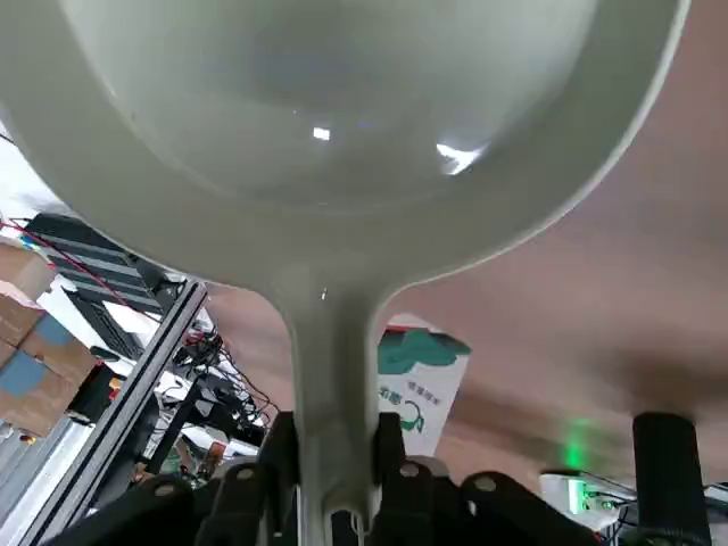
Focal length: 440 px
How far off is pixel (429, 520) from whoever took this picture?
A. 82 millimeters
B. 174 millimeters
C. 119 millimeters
A. 82 millimeters
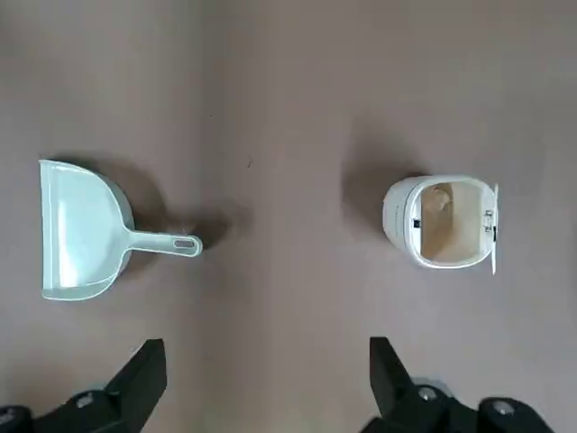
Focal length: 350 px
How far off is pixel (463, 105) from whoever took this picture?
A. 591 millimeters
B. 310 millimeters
A. 591 millimeters
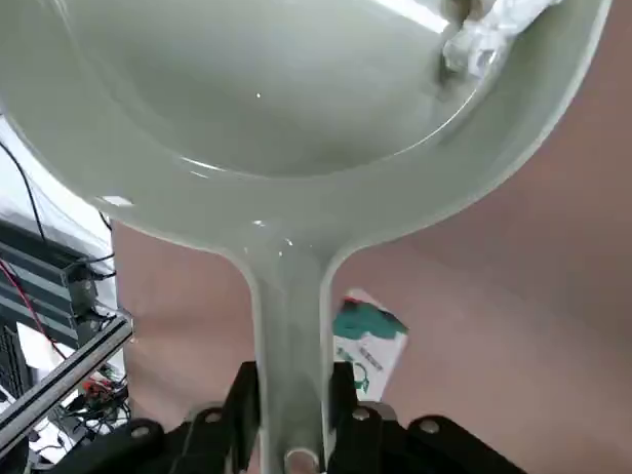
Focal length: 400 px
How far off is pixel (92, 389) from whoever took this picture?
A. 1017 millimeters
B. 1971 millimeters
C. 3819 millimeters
A. 1017 millimeters
